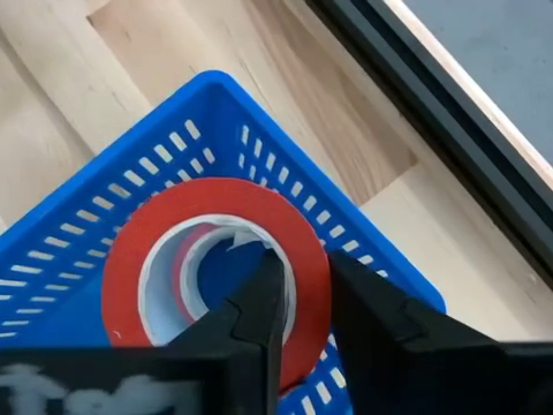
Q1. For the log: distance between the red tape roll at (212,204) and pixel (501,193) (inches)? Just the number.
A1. 5.2

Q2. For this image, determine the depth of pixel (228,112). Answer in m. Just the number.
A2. 0.133

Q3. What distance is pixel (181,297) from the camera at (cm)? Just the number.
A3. 11.7

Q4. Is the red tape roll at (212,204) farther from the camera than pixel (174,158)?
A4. No

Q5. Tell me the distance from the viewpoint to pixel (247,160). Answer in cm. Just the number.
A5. 15.0

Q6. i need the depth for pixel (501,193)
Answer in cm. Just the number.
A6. 16.5

